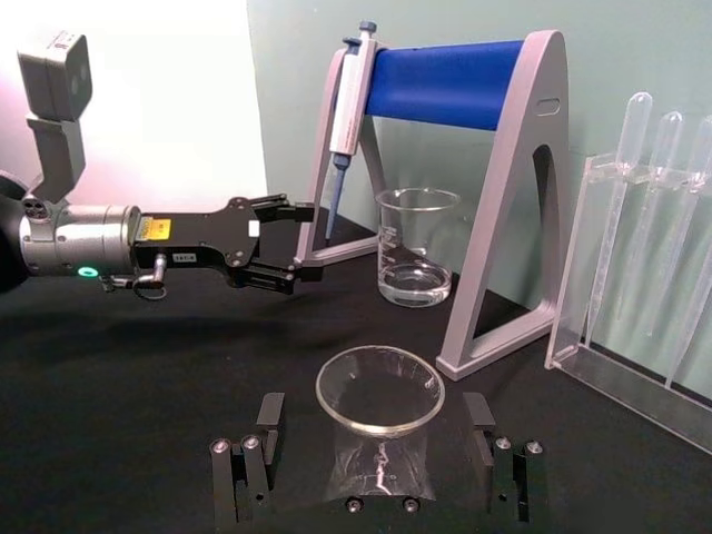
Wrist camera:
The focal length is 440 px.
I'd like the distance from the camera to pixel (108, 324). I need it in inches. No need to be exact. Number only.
18
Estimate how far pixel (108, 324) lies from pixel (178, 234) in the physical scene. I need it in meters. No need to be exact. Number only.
0.19
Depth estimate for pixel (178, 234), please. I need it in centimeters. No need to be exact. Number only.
35
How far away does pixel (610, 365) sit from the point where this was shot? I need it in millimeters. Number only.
380
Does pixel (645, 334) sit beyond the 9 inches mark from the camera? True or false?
true
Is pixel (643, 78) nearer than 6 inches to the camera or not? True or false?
false
